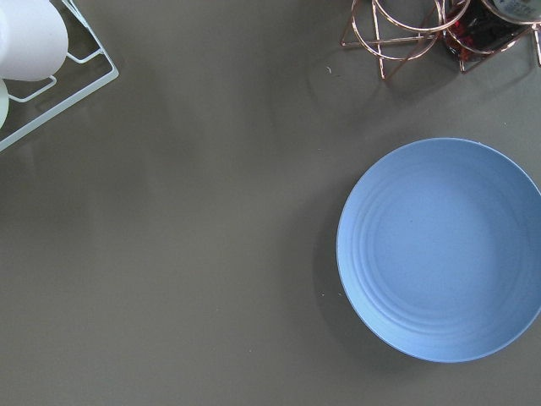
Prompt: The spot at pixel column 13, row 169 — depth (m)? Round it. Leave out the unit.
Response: 0.41

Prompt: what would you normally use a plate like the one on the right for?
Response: it's normally used for serving or eating food.

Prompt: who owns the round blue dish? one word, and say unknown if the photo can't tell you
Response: unknown

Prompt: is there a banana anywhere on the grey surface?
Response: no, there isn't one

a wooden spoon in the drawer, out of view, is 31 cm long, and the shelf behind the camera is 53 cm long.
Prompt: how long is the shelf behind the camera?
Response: the shelf behind the camera is 53 cm long.

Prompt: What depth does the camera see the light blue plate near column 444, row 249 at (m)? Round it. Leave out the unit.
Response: 0.42

